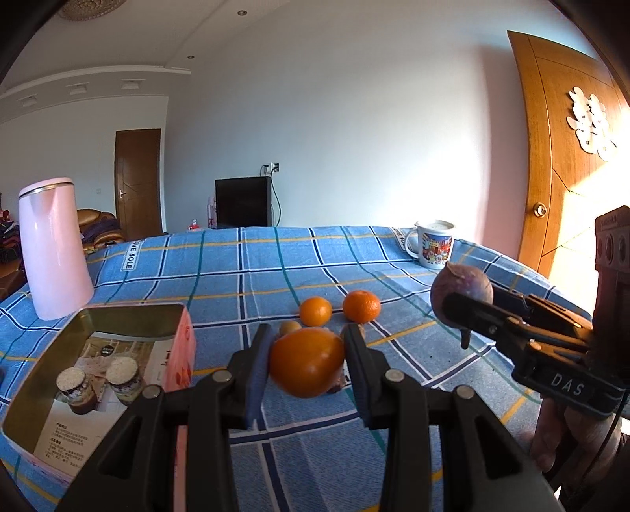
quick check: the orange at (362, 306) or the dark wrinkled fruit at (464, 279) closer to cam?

Pretty sure it's the dark wrinkled fruit.

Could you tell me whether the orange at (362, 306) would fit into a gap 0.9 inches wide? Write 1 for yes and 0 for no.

0

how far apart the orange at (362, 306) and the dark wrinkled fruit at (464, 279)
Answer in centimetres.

The distance is about 15.5 centimetres.

